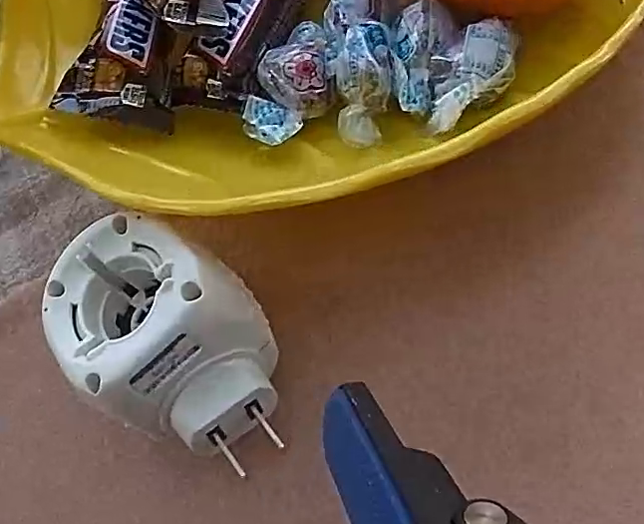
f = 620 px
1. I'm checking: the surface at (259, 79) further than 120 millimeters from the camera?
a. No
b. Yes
b. Yes
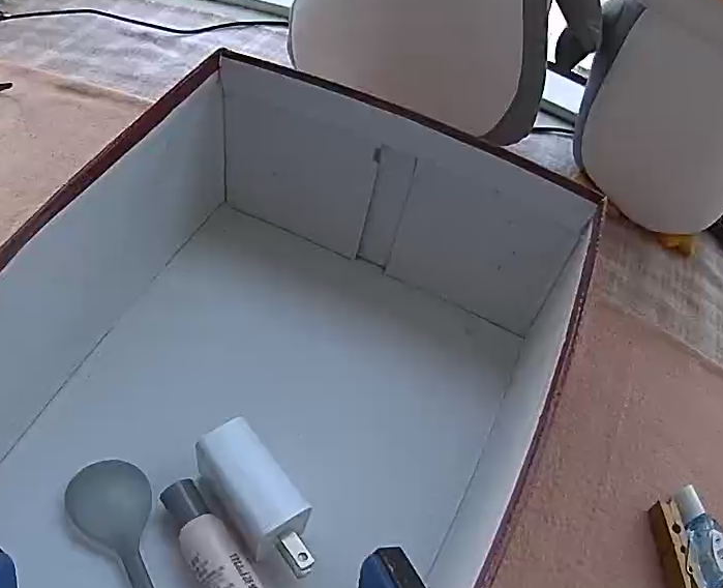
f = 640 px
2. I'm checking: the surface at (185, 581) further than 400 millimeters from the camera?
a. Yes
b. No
b. No
